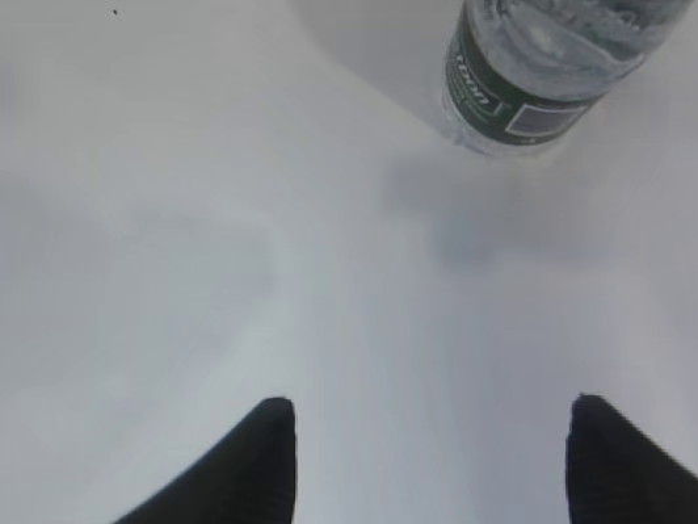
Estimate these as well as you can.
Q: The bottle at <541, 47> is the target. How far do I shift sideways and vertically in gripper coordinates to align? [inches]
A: In the gripper's own frame, pointing the fingers straight at the bottle at <541, 47> calls for a shift of 1.1 in to the right and 2.6 in up.
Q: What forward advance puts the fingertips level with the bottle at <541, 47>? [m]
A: To be level with the bottle at <541, 47>, the gripper must still advance 0.080 m.
